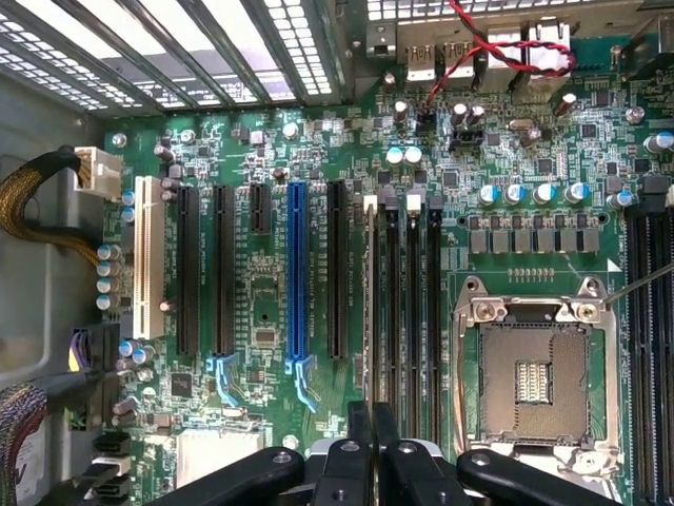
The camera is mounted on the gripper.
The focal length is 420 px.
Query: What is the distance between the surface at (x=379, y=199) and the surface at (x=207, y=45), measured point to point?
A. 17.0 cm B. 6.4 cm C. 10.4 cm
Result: C. 10.4 cm
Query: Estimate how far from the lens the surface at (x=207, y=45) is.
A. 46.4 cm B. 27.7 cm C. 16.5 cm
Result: C. 16.5 cm
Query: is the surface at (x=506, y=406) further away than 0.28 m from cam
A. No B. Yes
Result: A. No
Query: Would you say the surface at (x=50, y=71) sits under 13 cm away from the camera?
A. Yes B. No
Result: B. No
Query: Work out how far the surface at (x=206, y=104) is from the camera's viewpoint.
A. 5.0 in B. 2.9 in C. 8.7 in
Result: C. 8.7 in
